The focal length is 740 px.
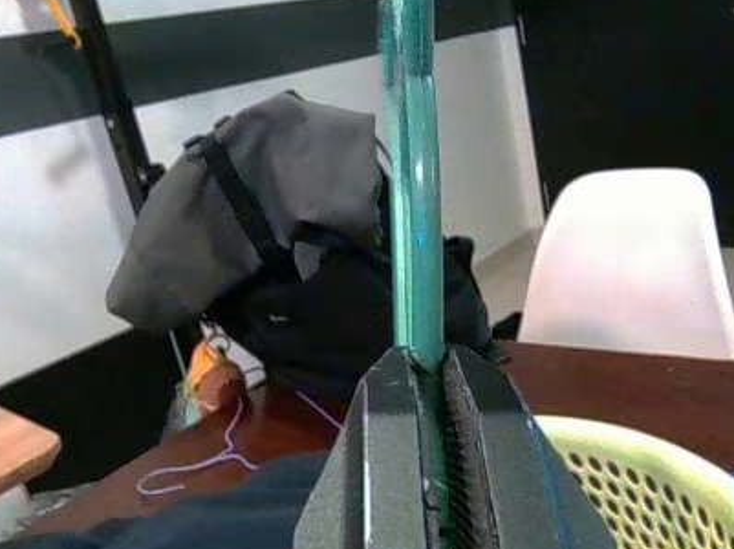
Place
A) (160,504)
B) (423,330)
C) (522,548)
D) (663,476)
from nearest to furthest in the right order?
(522,548)
(423,330)
(663,476)
(160,504)

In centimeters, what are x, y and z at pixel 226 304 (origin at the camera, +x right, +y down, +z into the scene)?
(-14.8, 3.1, 77.0)

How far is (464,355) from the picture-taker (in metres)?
0.100

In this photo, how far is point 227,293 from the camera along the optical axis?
757mm

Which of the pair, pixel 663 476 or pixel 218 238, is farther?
pixel 218 238

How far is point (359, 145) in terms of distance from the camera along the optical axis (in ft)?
2.149

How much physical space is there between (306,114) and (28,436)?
0.474m

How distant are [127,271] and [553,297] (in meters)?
0.689

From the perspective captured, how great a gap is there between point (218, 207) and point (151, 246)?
0.076 m

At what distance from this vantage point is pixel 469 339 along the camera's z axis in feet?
2.575

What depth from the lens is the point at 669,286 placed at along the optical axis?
1057 millimetres

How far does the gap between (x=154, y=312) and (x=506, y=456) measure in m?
0.687

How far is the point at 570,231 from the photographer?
117.8cm

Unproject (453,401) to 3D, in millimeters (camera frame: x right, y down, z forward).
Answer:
(11, 17, 99)

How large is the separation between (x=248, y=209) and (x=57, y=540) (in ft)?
1.203

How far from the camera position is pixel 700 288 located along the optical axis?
1.030 metres

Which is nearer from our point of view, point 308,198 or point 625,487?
point 625,487

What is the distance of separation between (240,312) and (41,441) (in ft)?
0.851

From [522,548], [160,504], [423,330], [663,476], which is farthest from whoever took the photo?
[160,504]

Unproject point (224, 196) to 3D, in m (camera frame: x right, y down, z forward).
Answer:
(-0.142, -0.077, 0.731)

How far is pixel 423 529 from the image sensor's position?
0.072 m

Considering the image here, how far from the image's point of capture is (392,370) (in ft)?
0.315
